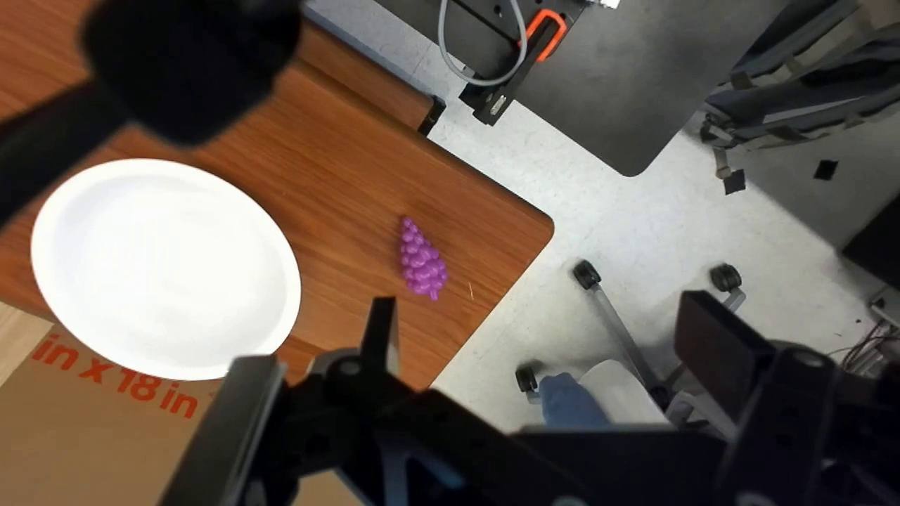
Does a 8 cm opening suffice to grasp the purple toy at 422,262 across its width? Yes.
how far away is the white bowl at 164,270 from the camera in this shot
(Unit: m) It's about 0.486 m away.
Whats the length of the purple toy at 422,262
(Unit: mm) Around 67 mm, longest side.
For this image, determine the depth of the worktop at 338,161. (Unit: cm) Looks like 45.9 cm.
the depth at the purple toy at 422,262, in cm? 47.5 cm or so.
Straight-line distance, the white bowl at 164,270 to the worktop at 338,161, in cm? roughly 19.7 cm
